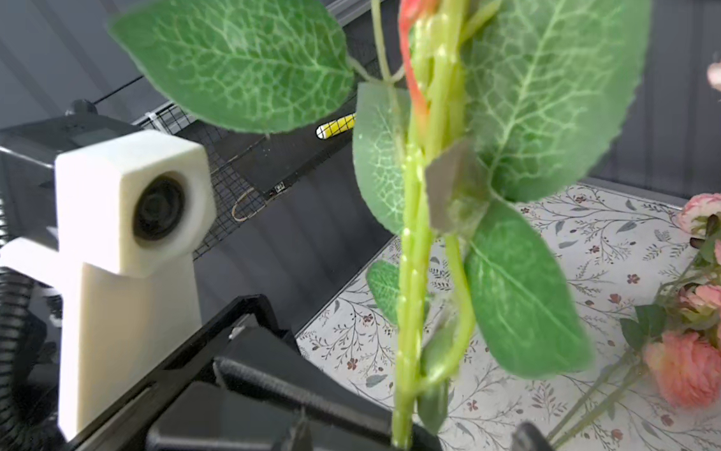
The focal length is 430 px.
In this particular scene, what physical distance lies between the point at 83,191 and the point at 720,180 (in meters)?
0.749

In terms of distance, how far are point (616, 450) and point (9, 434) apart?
495 mm

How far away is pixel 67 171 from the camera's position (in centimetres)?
11.1

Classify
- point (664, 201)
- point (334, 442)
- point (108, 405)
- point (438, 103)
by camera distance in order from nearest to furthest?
point (438, 103), point (334, 442), point (108, 405), point (664, 201)

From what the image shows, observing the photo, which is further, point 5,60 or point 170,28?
point 5,60

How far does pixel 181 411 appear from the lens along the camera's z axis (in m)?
0.136

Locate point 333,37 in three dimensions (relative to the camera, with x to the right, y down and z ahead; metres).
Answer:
(-0.005, -0.039, 0.093)

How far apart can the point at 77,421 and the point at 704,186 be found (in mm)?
759

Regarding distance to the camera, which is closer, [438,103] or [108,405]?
[438,103]

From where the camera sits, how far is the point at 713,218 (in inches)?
20.36

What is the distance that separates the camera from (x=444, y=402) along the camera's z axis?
0.372ft

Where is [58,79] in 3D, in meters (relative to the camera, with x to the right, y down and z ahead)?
(-0.334, -0.156, 0.519)

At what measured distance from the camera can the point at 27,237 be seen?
0.128 m

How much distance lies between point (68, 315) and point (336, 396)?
7.7 cm

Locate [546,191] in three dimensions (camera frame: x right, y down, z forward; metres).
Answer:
(0.036, -0.006, 0.079)

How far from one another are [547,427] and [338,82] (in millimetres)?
504

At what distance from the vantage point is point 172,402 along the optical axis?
0.142 m

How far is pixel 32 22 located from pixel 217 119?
0.543 metres

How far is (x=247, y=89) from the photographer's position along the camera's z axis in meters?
0.091

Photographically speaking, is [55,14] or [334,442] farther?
[55,14]

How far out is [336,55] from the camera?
94mm

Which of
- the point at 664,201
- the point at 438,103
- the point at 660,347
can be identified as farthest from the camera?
the point at 664,201

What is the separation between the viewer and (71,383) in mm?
137
